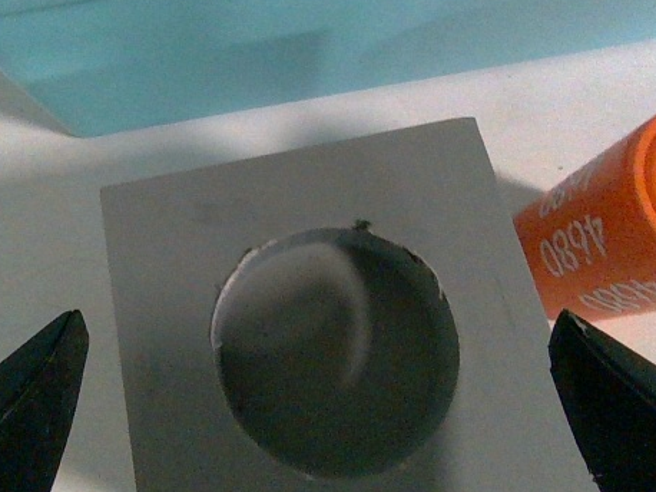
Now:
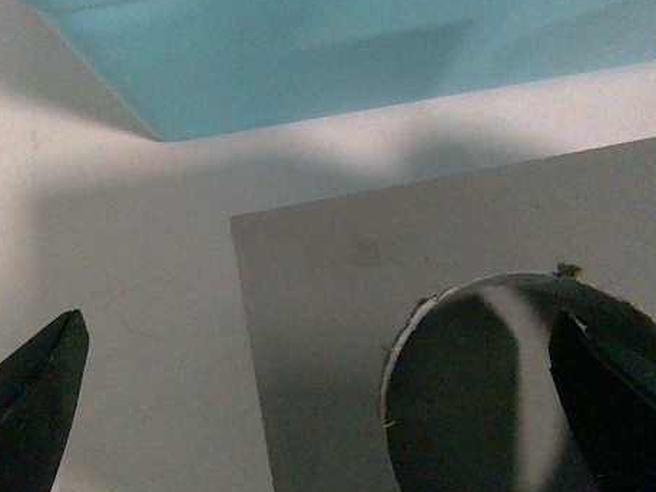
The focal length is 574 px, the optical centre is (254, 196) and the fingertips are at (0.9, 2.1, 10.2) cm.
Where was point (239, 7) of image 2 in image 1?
[123, 19]
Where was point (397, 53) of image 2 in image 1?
[269, 57]
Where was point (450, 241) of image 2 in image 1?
[273, 203]
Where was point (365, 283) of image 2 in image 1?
[205, 238]
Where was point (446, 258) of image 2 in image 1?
[269, 217]
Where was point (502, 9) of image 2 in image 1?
[354, 20]
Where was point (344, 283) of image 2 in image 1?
[188, 238]
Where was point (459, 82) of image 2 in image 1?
[336, 83]
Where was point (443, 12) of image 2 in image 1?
[303, 22]
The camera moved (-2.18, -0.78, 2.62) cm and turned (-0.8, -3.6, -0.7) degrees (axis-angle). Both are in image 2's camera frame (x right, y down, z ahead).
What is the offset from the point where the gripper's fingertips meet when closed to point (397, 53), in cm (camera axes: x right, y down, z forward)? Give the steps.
Same point in image 1: (269, 57)
Lens distortion: small
Without the rotation = (269, 57) rotated by (0.8, 3.6, 0.7) degrees = (307, 48)
Parallax in x = 307 - 397 = -90 px
Pixels from centre = 307 - 254 = 53 px
Depth = (focal length * move right - pixels from centre * move ahead) / parallax = (574 * (-2.18) - 53 * 2.62) / (-90) = (-1251.32 - 138.86) / (-90) = -1390.18 / (-90) = 15.4 cm
Right of the camera = (x - centre x) * depth / focal length = (397 - 254) * 15.4 / 574 = 3.8 cm
Down from the camera = (y - centre y) * depth / focal length = (53 - 196) * 15.4 / 574 = -3.8 cm
Offset = (right, down, depth) - fingertips = (3.8, -3.8, 15.4) - (0.9, 2.1, 10.2) = (2.9, -5.9, 5.2) cm
Would closing now pinch that exact spot? no
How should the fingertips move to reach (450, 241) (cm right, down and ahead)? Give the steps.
Same point in image 1: (273, 203)
Lens distortion: small
Without the rotation = (273, 203) rotated by (0.8, 3.6, 0.7) degrees = (309, 195)
Parallax in x = 309 - 450 = -141 px
Pixels from centre = 309 - 254 = 55 px
Depth = (focal length * move right - pixels from centre * move ahead) / parallax = (574 * (-2.18) - 55 * 2.62) / (-141) = (-1251.32 - 144.1) / (-141) = -1395.42 / (-141) = 9.9 cm
Right of the camera = (x - centre x) * depth / focal length = (450 - 254) * 9.9 / 574 = 3.4 cm
Down from the camera = (y - centre y) * depth / focal length = (241 - 196) * 9.9 / 574 = 0.8 cm
Offset = (right, down, depth) - fingertips = (3.4, 0.8, 9.9) - (0.9, 2.1, 10.2) = (2.5, -1.3, -0.3) cm
Would closing now pinch that exact spot? maybe
